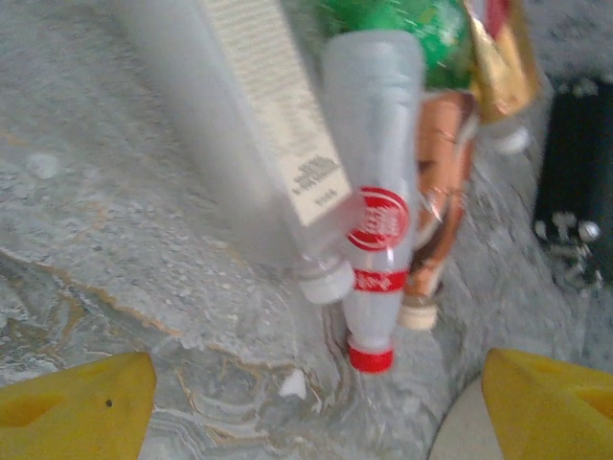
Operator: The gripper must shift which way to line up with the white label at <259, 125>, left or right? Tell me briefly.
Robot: Left.
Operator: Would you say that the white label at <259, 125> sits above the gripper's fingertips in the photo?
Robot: Yes.
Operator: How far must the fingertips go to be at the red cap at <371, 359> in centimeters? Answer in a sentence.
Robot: I estimate 16.2 cm.
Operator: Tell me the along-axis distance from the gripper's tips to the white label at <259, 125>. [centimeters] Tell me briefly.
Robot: Approximately 8.2 cm.
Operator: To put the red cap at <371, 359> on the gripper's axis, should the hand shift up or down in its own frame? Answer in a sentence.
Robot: Move the gripper down.
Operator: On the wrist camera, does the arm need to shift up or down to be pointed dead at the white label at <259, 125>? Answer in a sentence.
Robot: The answer is up.
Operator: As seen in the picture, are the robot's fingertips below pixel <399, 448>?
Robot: No.
